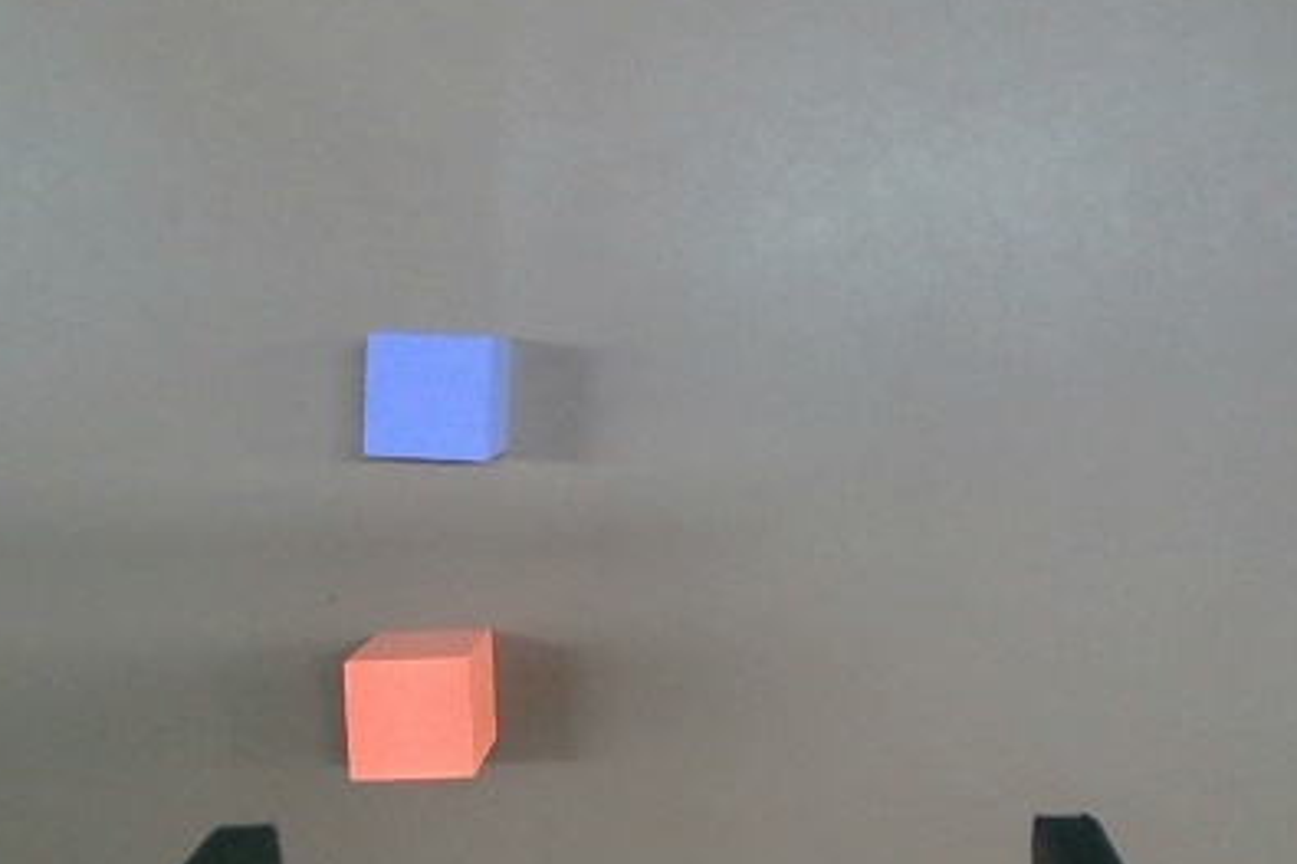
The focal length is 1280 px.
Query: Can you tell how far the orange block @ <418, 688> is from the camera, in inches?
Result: 24.6 inches
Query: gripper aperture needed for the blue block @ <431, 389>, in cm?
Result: 6.8 centimeters
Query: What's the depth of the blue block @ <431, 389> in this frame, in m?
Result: 0.619 meters
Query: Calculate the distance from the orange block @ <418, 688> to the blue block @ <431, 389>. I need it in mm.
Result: 147 millimeters
